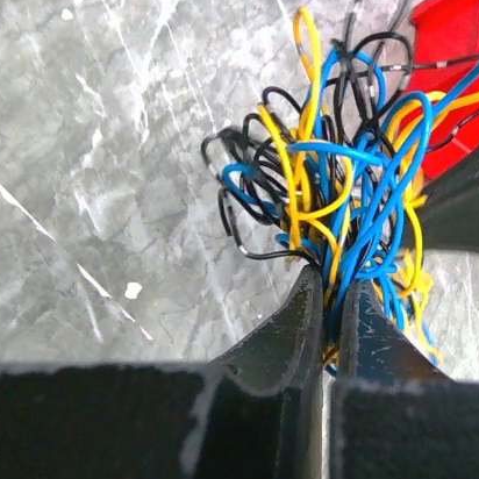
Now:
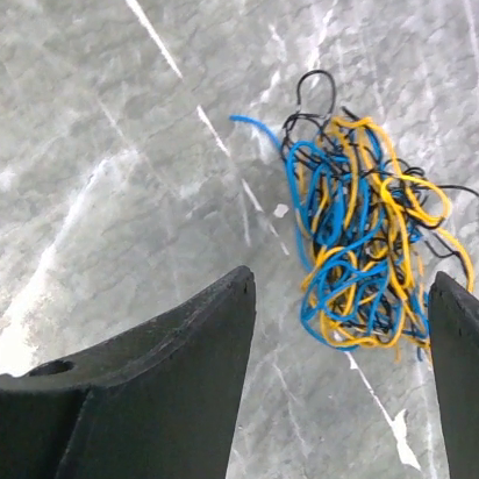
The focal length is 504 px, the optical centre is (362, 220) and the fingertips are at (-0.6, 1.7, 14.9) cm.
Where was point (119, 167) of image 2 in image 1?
out of view
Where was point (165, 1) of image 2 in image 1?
out of view
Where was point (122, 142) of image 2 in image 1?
out of view
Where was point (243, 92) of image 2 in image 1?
[58, 160]
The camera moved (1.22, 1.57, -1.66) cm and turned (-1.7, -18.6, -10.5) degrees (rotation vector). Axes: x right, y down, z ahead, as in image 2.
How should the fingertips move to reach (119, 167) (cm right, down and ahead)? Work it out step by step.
Same point in image 1: out of view, so can't triangulate
Estimated depth ≈ 21.3 cm
Right of the camera = (x - centre x) × depth / focal length = (119 - 362) × 21.3 / 504 = -10.3 cm
Down from the camera = (y - centre y) × depth / focal length = (167 - 220) × 21.3 / 504 = -2.2 cm
From the fingertips = (right, down, depth) - fingertips = (-10.3, -2.2, 21.3) - (-0.6, 1.7, 14.9) = (-9.7, -3.9, 6.4) cm
If I closed now, would that point be between the fingertips? no
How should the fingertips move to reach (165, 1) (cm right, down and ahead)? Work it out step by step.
Same point in image 1: out of view, so can't triangulate
Estimated depth ≈ 22.9 cm
Right of the camera ≈ -9.0 cm
Down from the camera ≈ -10.1 cm
From the fingertips = (right, down, depth) - fingertips = (-9.0, -10.1, 22.9) - (-0.6, 1.7, 14.9) = (-8.4, -11.8, 8.0) cm
If I closed now, would that point be between the fingertips? no
